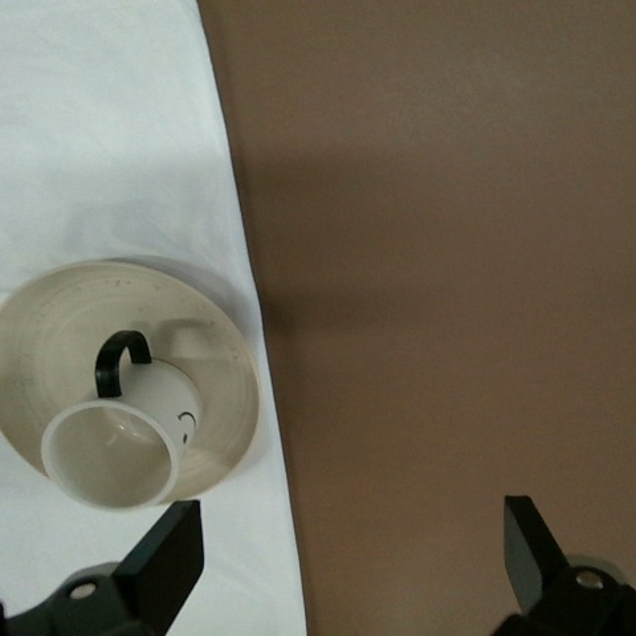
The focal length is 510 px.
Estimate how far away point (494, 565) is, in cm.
54.0
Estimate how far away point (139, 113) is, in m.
0.38
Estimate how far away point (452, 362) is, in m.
0.46
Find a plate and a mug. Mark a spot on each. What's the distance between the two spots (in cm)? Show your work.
Plate: at (40, 333), depth ≈ 42.0 cm
Mug: at (113, 452), depth ≈ 44.4 cm
Gap across the image ≈ 11.5 cm
Depth gap = 44.4 − 42.0 = 2.4 cm
Distance = √(gap across the image² + depth gap²) = √(11.5² + 2.4²) = 11.7 cm
